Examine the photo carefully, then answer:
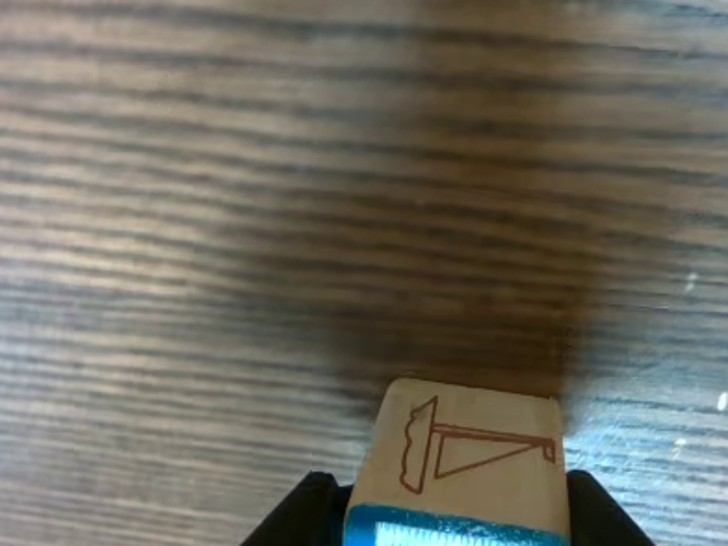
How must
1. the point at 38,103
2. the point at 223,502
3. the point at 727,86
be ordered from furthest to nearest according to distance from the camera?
the point at 223,502 → the point at 38,103 → the point at 727,86

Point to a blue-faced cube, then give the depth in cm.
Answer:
(465, 444), 8.8 cm

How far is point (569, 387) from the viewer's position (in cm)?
9.8

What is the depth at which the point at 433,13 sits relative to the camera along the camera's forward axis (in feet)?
0.268

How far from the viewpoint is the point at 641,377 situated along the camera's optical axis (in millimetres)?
94

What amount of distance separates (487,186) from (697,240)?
3.2 centimetres

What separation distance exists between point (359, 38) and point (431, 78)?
1.1 cm

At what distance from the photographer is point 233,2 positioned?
0.289 feet

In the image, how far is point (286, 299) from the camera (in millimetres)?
105

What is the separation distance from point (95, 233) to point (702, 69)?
0.098 m

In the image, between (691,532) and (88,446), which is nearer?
(691,532)

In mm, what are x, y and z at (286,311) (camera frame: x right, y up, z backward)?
(-13, -7, -105)

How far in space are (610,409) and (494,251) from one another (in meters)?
0.034

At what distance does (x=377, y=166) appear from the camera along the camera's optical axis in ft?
0.301

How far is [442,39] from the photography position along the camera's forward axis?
0.083m

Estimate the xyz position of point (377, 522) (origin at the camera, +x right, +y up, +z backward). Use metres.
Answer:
(0.002, -0.033, -0.079)

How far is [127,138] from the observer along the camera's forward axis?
0.100 meters

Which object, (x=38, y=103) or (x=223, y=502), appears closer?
(x=38, y=103)
